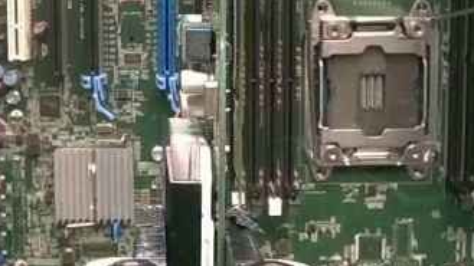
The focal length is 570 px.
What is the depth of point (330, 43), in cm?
31.5
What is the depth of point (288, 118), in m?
0.32
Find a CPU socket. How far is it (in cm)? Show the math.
Location: (370, 65)
Edges: (370, 16), (370, 166)
Apparent size = 166 - 16 = 150 px
Physical size ≈ 8.4 cm
Distance = focal length · physical size / apparent size = 570 · 8.4 / 150 = 31.9 cm
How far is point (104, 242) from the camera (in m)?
0.33
